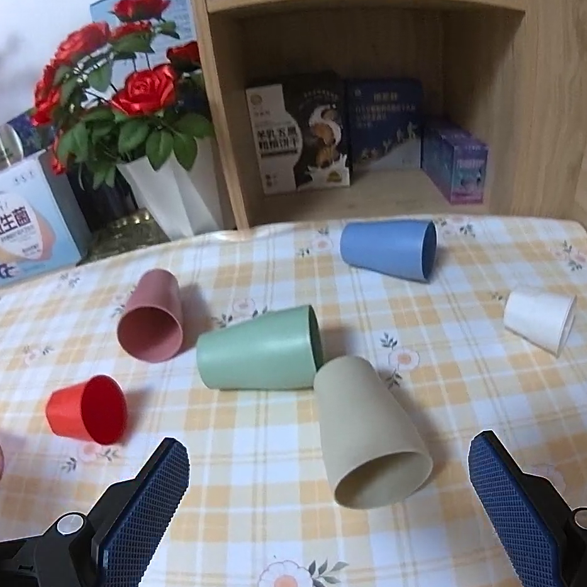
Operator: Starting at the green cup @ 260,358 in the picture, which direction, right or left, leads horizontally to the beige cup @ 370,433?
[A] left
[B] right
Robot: B
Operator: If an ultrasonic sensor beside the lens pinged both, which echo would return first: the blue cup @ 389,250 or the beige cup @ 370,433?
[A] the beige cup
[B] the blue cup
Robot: A
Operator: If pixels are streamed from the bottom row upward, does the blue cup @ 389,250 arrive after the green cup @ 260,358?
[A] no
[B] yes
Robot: B
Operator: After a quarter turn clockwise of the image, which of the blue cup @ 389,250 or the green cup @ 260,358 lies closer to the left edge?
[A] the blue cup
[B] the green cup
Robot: B
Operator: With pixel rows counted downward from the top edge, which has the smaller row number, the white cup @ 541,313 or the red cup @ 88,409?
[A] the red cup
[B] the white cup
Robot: B
